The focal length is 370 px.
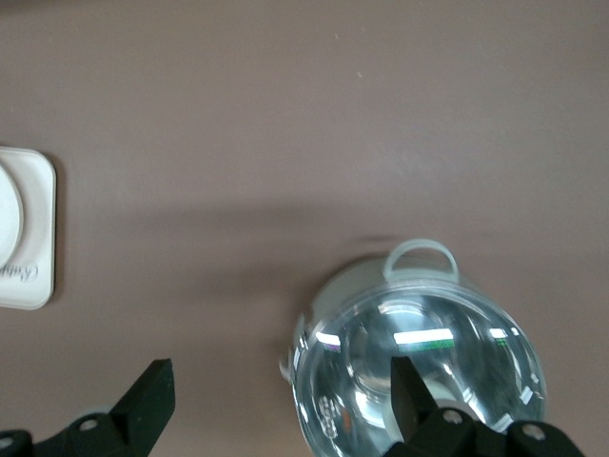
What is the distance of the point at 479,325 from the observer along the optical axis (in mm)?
370

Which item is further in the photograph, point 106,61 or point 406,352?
point 106,61

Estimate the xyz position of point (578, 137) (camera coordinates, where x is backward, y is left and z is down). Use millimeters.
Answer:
(-445, -331, -113)

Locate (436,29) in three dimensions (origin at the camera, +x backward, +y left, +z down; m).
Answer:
(-0.447, -0.158, -0.246)

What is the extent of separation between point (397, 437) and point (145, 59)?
1.758ft

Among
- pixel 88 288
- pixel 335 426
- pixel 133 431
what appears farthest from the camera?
pixel 88 288

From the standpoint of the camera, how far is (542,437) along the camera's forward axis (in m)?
0.092

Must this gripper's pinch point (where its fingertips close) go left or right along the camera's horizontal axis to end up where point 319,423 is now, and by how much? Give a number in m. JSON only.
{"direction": "right", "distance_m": 0.024}

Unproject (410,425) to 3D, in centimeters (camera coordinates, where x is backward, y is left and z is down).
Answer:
(-11.9, -3.4, 6.4)

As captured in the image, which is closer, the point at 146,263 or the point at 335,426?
the point at 335,426

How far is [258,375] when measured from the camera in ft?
1.672

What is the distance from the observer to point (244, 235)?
493 mm

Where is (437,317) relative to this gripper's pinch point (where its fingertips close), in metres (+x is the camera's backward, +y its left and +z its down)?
(-0.273, -0.166, 0.045)

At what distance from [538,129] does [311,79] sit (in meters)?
0.287

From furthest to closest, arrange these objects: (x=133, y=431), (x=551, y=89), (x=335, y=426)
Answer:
(x=551, y=89), (x=335, y=426), (x=133, y=431)

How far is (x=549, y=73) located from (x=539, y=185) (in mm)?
134

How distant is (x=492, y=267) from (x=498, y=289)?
31 millimetres

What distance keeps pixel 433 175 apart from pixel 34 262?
0.557 metres

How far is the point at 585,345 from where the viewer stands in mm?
469

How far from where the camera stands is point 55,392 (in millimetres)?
539

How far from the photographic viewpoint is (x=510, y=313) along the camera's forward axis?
1.552 feet

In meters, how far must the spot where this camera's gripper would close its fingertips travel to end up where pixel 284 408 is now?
0.396

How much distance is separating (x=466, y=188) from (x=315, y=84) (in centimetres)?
23.2

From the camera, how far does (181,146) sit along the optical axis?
489 mm

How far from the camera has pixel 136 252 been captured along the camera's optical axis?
0.508 meters

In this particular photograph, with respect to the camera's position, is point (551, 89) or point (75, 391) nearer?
point (551, 89)

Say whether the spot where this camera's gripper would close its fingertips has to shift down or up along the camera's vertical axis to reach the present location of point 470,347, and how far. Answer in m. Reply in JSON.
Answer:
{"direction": "down", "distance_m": 0.071}
